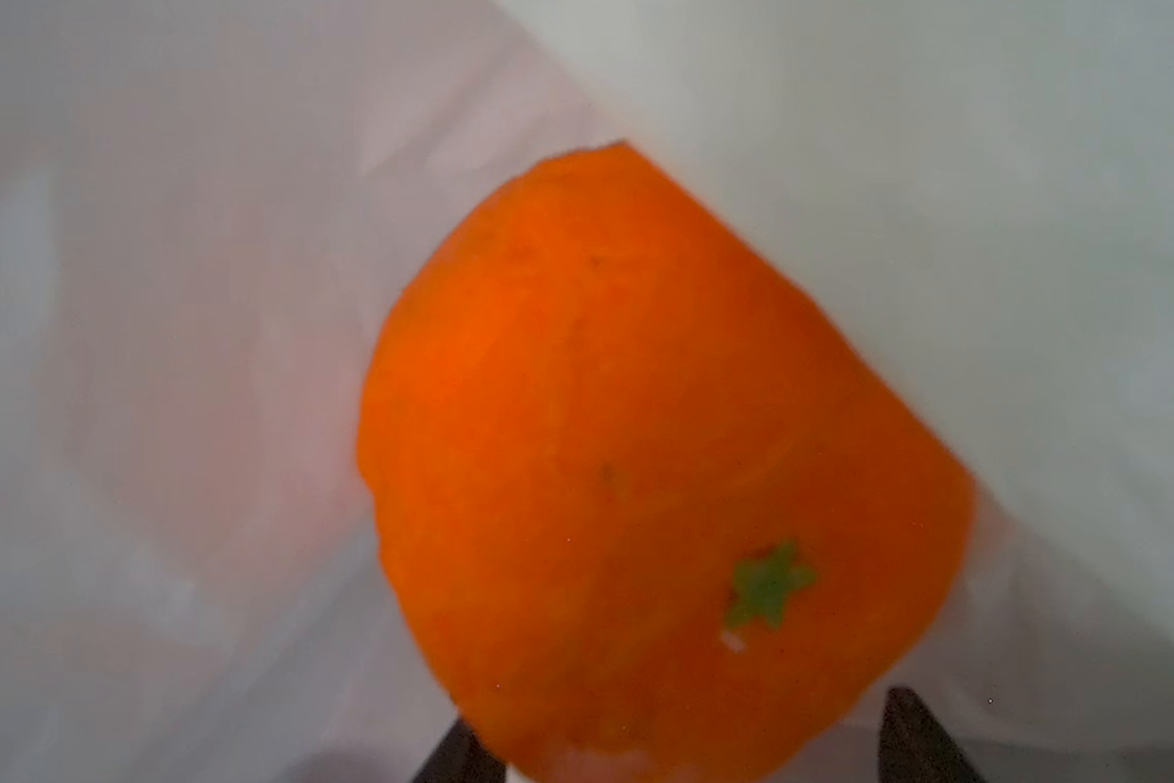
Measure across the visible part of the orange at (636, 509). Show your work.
Real size ≈ 7.0 cm
Edges: (420, 273), (831, 722)
Size in pixels = sqrt((831 - 420)^2 + (722 - 273)^2) = 609 px
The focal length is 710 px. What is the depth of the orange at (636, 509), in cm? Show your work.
Distance from the camera = focal length * real size / size in pixels = 710 * 7.0 / 609 = 8.2 cm
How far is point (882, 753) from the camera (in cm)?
8.9
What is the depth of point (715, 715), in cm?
7.9
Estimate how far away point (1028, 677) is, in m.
0.101
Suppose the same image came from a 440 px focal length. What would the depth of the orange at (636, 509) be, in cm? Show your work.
Distance from the camera = focal length * real size / size in pixels = 440 * 7.0 / 609 = 5.1 cm
